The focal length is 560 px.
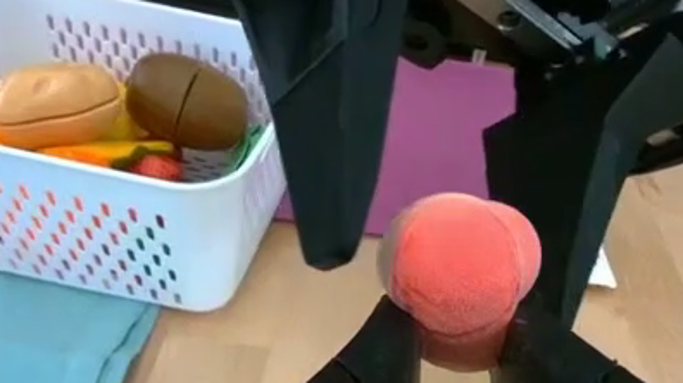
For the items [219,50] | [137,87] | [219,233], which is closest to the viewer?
[219,233]

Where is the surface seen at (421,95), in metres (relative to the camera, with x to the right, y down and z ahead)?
(0.065, -0.076, 0.446)

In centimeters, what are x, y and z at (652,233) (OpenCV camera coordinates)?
(20.8, 2.8, 35.3)

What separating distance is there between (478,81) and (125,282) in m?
0.333

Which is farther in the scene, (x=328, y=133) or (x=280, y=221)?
(x=280, y=221)

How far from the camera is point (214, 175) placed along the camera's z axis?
0.320 m

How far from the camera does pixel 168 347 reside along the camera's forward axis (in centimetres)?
25.3

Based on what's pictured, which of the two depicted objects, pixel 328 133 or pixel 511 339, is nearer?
pixel 511 339

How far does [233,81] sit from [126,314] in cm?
13.5

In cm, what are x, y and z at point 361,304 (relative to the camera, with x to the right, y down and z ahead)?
(1.1, 5.8, 28.2)

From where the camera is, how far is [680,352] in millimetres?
276

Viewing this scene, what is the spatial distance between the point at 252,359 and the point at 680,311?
9.40 inches

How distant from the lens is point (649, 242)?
0.344 m

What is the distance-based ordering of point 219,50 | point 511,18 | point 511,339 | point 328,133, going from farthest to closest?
point 219,50 → point 511,18 → point 328,133 → point 511,339

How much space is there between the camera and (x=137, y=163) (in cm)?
29.7

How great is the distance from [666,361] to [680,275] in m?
0.077

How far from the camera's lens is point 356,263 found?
30.5 cm

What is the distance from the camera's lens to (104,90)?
28.8 centimetres

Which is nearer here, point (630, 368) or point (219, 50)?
point (630, 368)

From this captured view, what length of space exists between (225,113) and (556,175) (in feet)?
0.680

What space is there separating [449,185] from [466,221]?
275 millimetres

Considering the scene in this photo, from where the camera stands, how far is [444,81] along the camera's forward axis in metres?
0.467

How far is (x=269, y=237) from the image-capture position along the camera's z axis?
0.315 metres
